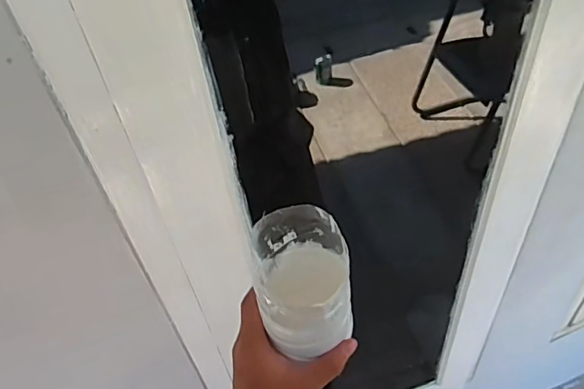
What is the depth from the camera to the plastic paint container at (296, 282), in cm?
45.3
